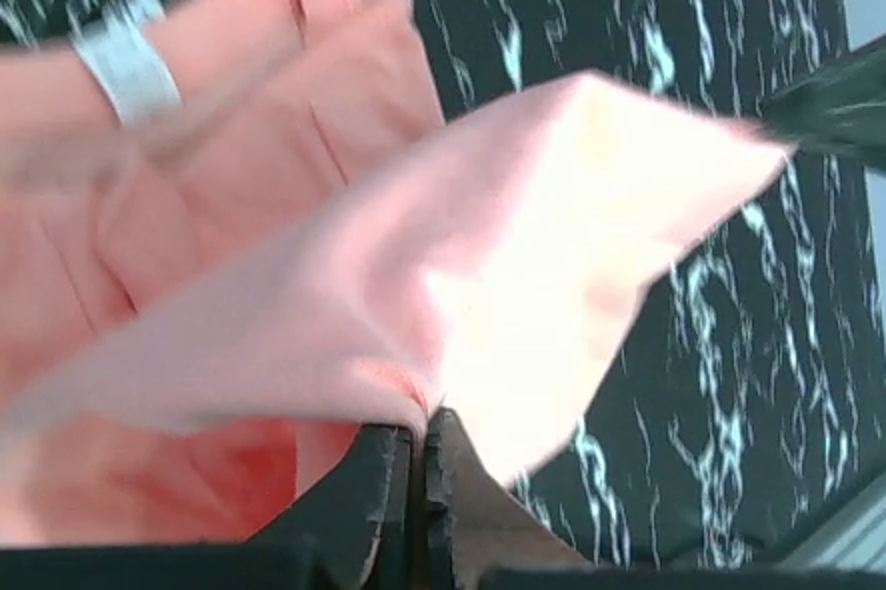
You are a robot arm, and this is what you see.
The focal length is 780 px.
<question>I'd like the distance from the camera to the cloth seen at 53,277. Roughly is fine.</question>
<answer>~0.27 metres.</answer>
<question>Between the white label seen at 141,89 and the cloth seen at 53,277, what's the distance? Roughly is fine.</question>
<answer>~0.08 metres.</answer>
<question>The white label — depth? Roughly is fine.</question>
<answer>~0.29 metres.</answer>
